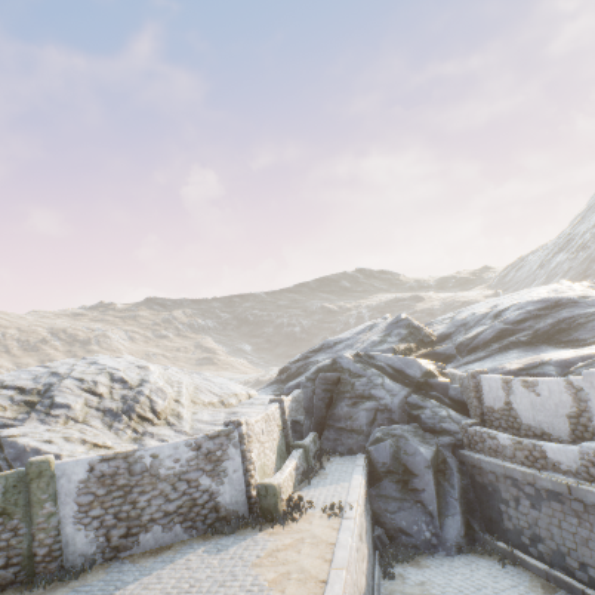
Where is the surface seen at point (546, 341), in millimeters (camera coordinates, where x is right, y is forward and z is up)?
(14488, 28824, -2690)

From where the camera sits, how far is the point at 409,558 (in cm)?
1808

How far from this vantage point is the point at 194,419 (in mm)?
22270

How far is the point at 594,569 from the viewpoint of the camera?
14185 mm

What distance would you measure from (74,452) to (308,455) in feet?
31.9

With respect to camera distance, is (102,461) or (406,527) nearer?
(102,461)

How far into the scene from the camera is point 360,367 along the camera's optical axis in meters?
24.7

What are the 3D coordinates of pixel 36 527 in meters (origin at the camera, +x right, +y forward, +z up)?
(-7.19, 12.35, -6.36)

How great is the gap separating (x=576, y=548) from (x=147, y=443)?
15.2 metres

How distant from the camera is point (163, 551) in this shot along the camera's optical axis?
1334 centimetres

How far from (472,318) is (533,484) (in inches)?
717

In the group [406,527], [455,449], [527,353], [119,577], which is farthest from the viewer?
[527,353]

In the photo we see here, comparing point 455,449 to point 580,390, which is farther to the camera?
point 455,449

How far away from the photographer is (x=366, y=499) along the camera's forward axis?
60.1ft

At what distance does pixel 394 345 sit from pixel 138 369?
50.5ft

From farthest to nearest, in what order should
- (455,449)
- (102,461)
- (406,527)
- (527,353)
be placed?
(527,353)
(455,449)
(406,527)
(102,461)

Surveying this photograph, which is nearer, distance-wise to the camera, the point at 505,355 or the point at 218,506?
the point at 218,506

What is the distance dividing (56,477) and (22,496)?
0.95 m

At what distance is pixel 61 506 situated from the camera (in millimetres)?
12813

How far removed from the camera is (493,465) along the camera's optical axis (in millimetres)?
18289

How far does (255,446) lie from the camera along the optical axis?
16642mm

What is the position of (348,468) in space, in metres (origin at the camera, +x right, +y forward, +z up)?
(2.08, 19.97, -7.29)

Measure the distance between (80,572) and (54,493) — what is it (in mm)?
2192
